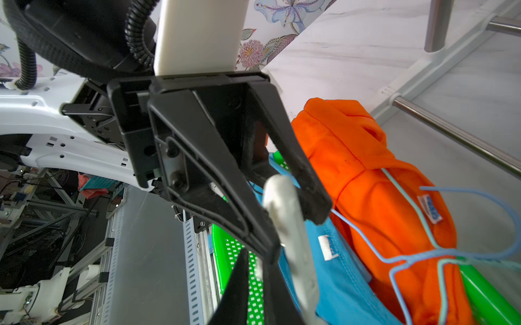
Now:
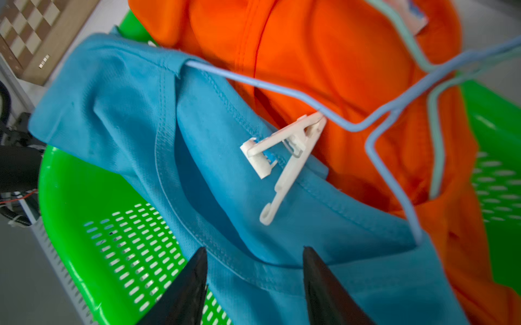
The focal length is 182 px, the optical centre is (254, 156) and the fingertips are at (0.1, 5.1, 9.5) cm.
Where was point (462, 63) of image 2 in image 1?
[457, 253]
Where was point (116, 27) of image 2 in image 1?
[272, 153]
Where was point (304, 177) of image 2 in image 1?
[354, 274]
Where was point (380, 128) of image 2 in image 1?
[399, 267]
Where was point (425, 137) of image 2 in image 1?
[436, 287]
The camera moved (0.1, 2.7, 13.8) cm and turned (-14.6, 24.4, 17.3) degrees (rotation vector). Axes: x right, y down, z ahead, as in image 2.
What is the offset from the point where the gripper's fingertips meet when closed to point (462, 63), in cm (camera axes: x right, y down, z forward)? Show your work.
Match in image 1: (457, 253)
Lens distortion: small
With the camera's turn undone = (457, 253) rotated by (14.6, -24.4, -17.3) degrees = (336, 148)
Parallax in x = 336 - 462 = -126 px
Pixels from centre = 336 - 254 = 82 px
Depth = (focal length * move right - pixels from centre * move ahead) / parallax = (182 * 0.1 - 82 * 13.8) / (-126) = (18.2 - 1131.6) / (-126) = -1113.4 / (-126) = 8.8 cm
Right of the camera ~ 10.1 cm
Down from the camera ~ -4.2 cm
From the fingertips = (right, down, depth) - fingertips = (10.1, -4.2, 8.8) - (0.1, 5.1, 9.5) = (10.0, -9.3, -0.7) cm
Between the fingers? no
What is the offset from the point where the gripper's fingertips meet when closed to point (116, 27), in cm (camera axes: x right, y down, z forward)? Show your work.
Match in image 1: (272, 153)
Lens distortion: small, but non-square pixels can throw off triangulation
Depth ~ 14.7 cm
Right of the camera ~ -11.2 cm
Down from the camera ~ -9.7 cm
From the fingertips = (right, down, depth) - fingertips = (-11.2, -9.7, 14.7) - (0.1, 5.1, 9.5) = (-11.3, -14.8, 5.2) cm
Between the fingers? no
